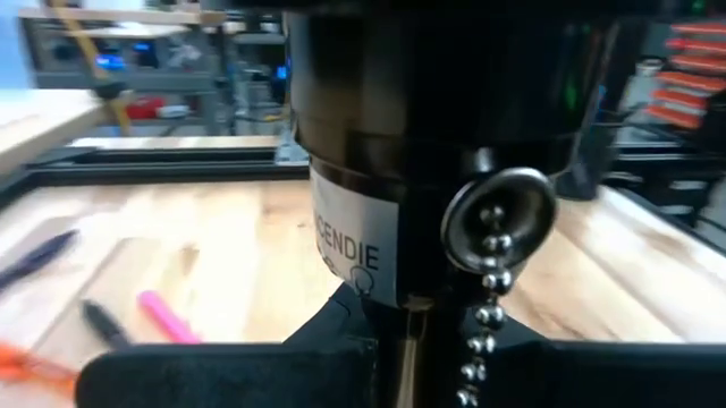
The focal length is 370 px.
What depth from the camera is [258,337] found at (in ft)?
0.754

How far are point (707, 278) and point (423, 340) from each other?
0.349 meters

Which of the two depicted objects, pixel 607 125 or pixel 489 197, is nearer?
pixel 489 197

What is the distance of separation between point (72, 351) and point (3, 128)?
1.349ft

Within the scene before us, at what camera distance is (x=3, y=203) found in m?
0.347

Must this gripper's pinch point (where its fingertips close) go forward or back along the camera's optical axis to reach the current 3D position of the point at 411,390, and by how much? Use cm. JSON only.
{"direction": "back", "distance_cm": 4.0}

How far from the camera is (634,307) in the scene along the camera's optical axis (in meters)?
0.262

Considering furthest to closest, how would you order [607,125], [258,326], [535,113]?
1. [607,125]
2. [258,326]
3. [535,113]

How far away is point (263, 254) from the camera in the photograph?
0.977ft

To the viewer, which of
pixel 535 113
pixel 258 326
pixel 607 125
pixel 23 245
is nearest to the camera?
pixel 535 113

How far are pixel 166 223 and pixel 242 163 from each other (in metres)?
0.123

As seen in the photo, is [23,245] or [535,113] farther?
[23,245]

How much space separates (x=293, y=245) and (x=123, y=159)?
10.59 inches

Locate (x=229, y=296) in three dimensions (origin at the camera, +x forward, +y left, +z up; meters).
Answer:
(0.258, 0.096, -0.063)

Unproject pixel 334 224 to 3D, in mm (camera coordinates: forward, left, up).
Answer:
(67, 6, -3)

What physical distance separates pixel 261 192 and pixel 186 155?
0.416ft

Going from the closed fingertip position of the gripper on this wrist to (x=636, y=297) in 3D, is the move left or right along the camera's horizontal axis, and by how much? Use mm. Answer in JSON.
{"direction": "right", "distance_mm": 192}

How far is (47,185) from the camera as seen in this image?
38.5 centimetres

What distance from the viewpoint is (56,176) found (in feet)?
1.277

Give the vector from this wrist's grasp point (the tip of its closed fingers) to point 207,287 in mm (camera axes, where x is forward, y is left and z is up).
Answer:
(155, 125, -39)

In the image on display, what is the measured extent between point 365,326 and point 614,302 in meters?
0.276

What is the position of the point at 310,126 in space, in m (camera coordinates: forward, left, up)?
(0.063, 0.010, 0.014)

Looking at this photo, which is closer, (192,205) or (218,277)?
(218,277)

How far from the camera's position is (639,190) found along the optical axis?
0.444m

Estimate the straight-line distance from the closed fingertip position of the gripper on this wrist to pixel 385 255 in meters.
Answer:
0.049

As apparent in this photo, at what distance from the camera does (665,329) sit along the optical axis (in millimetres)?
246

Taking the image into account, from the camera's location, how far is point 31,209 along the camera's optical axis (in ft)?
1.109
